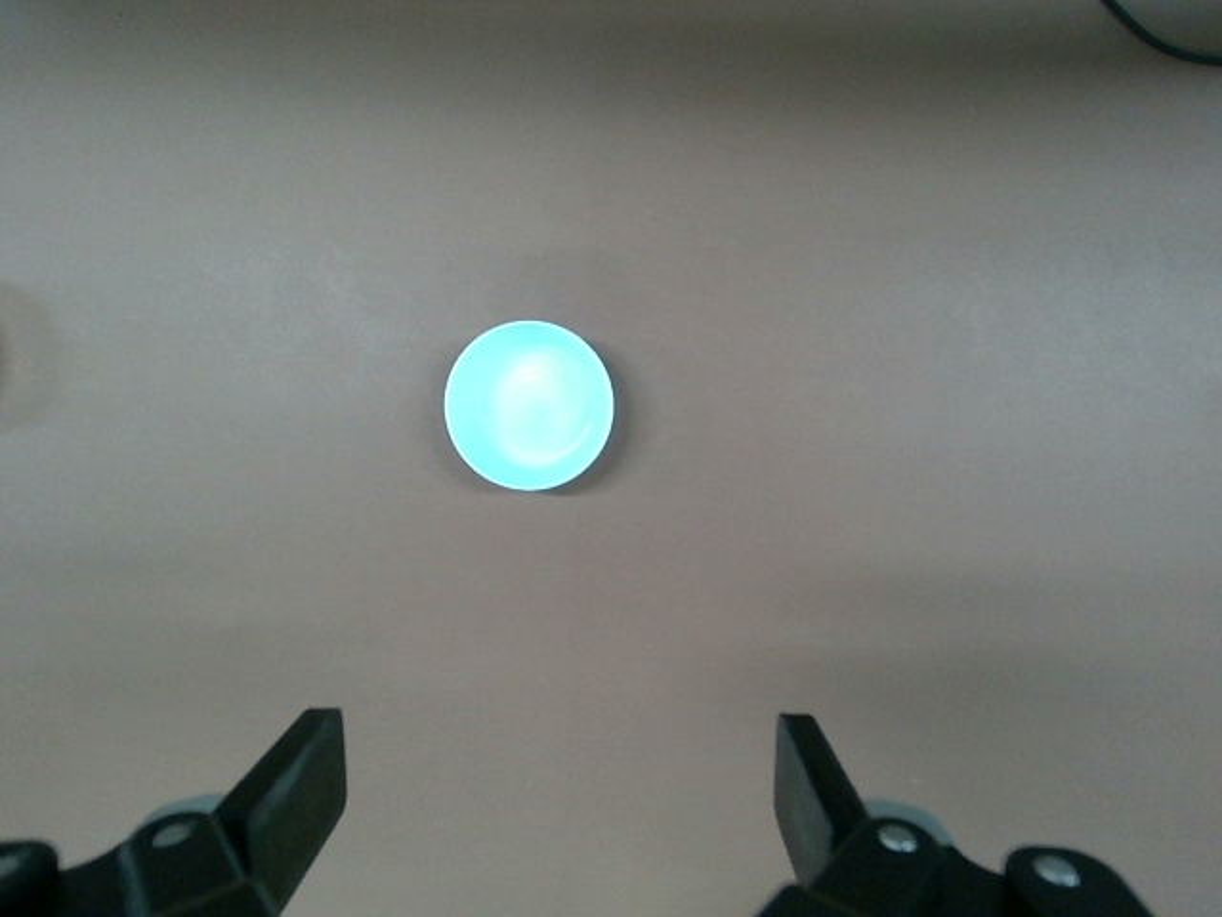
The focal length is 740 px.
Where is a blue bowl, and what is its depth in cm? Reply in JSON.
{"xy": [533, 405], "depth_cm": 56.3}
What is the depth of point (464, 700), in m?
0.581
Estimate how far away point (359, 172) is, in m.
0.556
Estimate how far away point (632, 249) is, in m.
0.554
